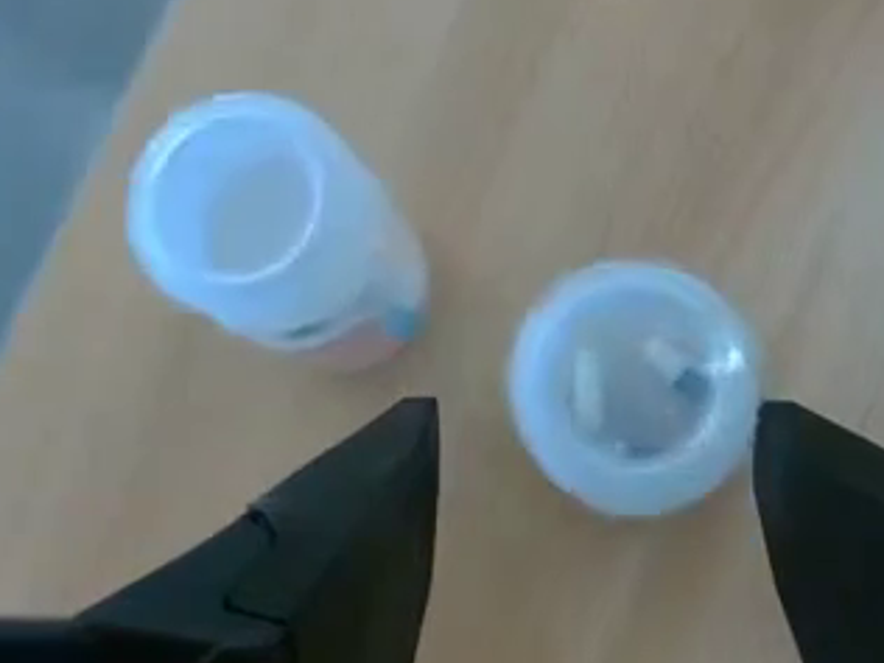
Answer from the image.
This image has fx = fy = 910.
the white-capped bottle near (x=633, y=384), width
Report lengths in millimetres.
Approximately 46 mm.

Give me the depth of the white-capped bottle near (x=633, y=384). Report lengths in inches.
The white-capped bottle near (x=633, y=384) sits about 6.6 in away.

